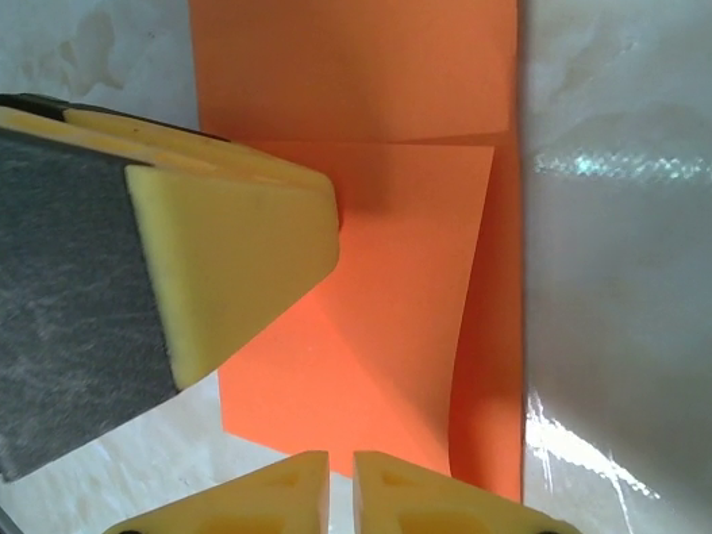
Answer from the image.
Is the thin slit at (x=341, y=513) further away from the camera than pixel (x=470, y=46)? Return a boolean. true
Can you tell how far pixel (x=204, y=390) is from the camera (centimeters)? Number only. 17.5
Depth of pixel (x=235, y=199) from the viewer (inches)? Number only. 3.2
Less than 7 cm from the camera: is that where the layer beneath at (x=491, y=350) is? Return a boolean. false
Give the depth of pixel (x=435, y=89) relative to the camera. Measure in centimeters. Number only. 10.8
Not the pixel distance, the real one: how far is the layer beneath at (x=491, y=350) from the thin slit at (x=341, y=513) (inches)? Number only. 2.7
